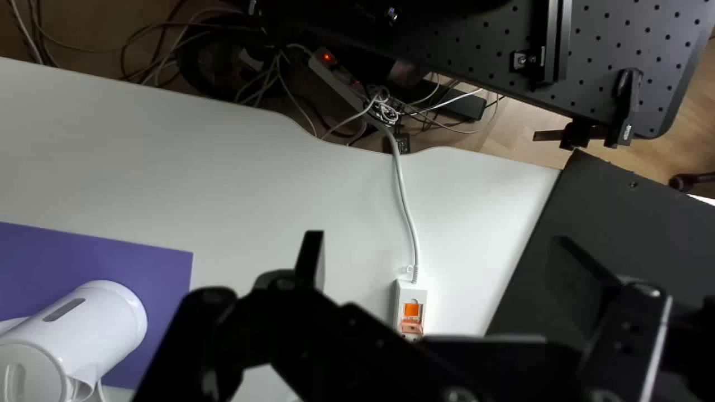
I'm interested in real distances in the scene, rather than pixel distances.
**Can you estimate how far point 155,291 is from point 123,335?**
0.080 m

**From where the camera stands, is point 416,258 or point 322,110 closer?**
point 416,258

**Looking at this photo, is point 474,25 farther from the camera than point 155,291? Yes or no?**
no

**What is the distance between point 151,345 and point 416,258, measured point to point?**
0.464 m

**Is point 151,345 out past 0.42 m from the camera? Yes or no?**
yes

